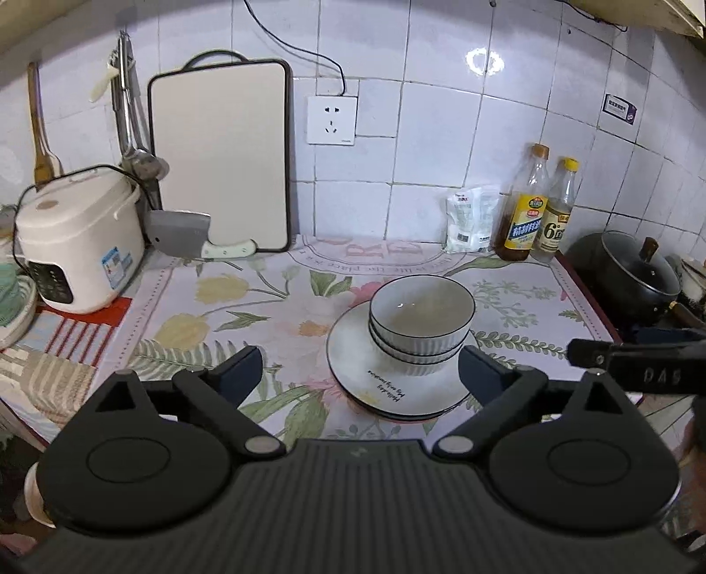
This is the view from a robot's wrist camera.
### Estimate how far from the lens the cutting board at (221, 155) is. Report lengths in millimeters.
537 mm

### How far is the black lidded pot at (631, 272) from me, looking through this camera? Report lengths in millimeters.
538 mm

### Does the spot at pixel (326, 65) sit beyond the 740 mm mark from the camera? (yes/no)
no

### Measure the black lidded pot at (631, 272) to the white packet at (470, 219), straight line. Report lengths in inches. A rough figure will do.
16 in

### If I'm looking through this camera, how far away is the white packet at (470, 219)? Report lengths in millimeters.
637 mm

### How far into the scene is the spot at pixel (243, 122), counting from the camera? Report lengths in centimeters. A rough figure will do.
51 cm

